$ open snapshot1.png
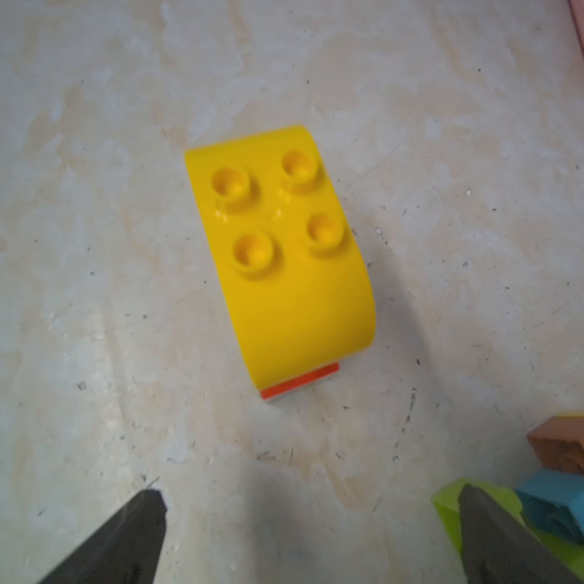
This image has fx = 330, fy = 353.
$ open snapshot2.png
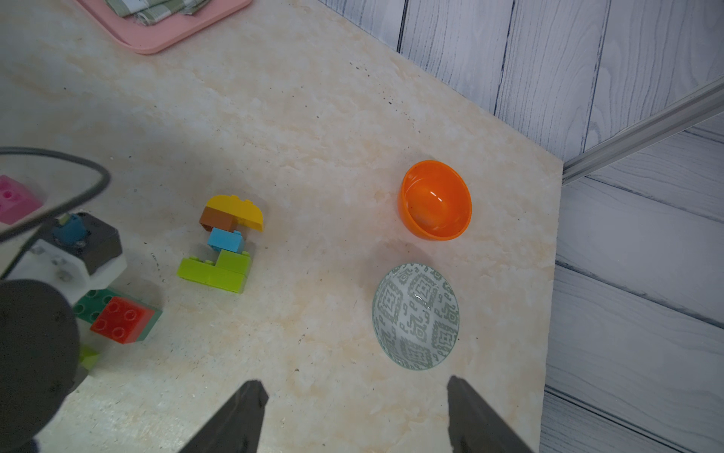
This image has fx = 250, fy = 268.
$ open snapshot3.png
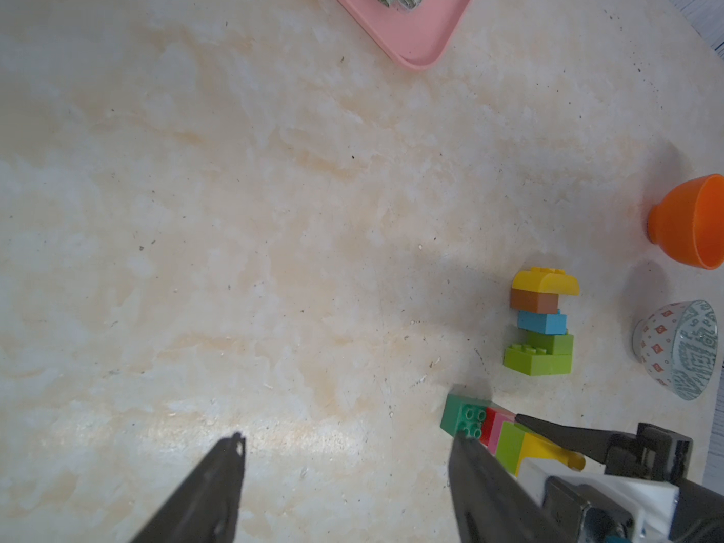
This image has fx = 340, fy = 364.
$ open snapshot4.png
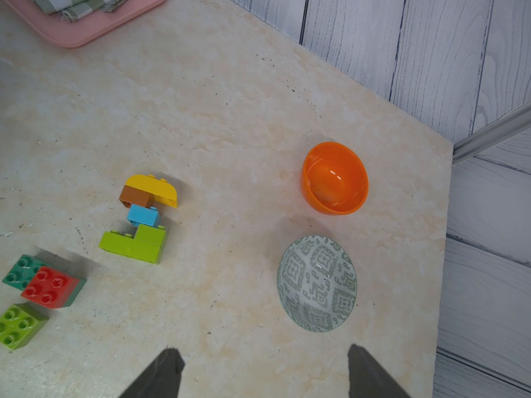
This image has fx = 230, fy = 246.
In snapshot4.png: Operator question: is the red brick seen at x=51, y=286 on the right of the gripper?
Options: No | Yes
No
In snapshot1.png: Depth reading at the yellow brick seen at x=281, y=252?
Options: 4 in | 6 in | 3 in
3 in
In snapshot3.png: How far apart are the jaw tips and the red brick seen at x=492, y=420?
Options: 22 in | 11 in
11 in
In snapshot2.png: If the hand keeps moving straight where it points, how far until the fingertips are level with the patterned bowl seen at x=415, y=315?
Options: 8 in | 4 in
8 in
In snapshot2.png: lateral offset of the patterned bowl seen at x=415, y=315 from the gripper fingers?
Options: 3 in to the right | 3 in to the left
3 in to the right
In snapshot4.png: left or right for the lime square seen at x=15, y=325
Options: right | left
left
